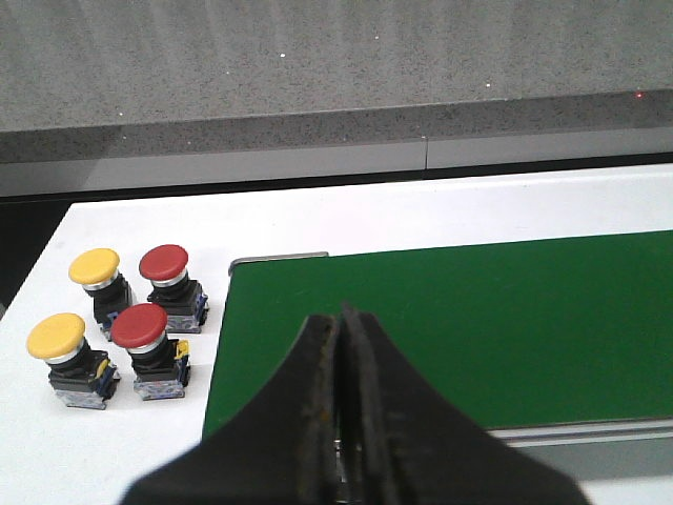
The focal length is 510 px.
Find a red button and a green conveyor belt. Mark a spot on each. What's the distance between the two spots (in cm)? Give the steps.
Red button: pixel (164, 262), depth ≈ 40.5 cm
Green conveyor belt: pixel (538, 331), depth ≈ 33.6 cm
Gap across the image ≈ 26.9 cm
Depth gap = 40.5 - 33.6 = 6.9 cm
Total distance = sqrt(gap across the image^2 + depth gap^2) = sqrt(26.9^2 + 6.9^2) = 27.8 cm
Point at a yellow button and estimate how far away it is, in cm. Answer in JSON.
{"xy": [57, 336], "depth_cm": 35.4}
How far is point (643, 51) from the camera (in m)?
0.58
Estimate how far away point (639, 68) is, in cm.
54.8
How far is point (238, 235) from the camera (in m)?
0.54
